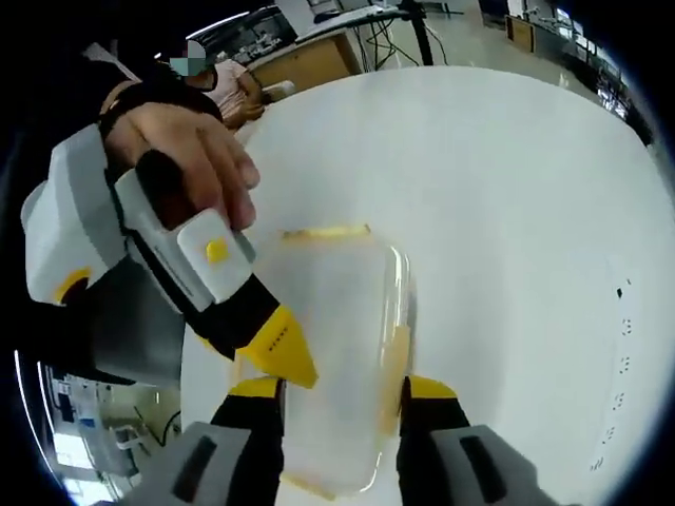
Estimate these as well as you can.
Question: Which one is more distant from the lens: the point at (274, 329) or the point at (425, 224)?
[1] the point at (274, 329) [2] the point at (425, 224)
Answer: [2]

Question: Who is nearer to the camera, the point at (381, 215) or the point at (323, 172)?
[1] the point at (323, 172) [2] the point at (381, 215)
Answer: [2]

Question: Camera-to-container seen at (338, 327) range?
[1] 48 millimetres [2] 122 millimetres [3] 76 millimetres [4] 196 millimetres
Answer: [4]

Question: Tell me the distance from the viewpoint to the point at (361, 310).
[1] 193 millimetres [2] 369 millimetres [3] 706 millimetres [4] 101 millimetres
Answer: [1]

